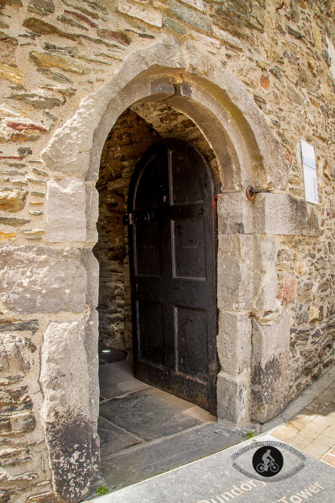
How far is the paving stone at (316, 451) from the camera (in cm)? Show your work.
Endpoints: (302, 450), (330, 444)
True span ≈ 20.3 cm
Apparent span = √((330 − 302)² + (450 − 444)²) = 29 px
Focal length ≈ 330 px
Distance = focal length × true span ÷ apparent span = 330 × 20.3 ÷ 29 = 231.0 cm
